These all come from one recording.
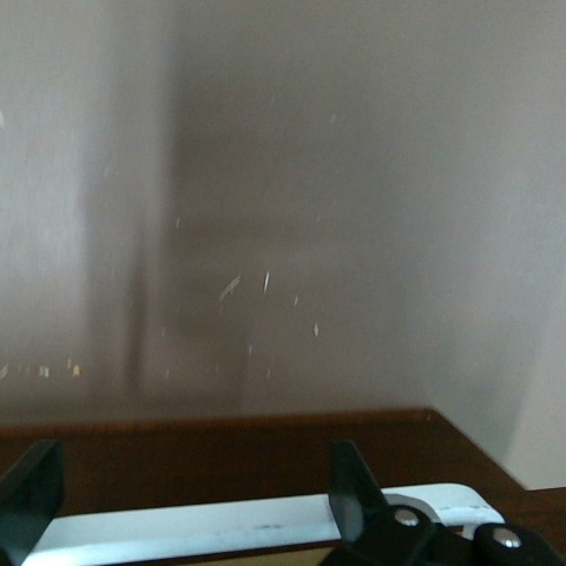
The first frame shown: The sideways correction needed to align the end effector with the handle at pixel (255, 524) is 2.2 centimeters to the right.
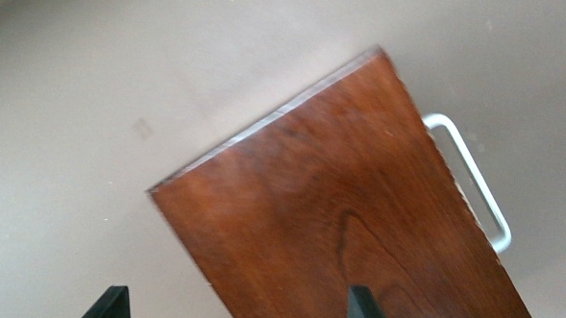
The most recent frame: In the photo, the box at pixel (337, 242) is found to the right of the gripper.
